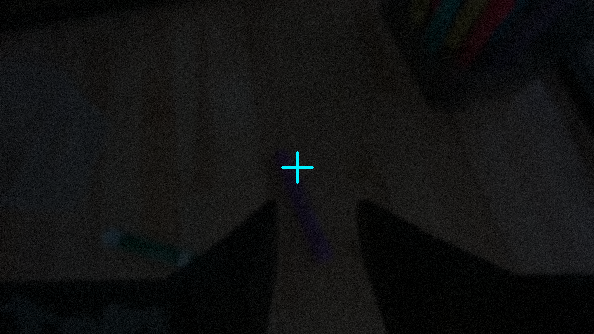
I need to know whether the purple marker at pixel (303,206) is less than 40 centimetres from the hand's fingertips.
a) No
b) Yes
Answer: b) Yes
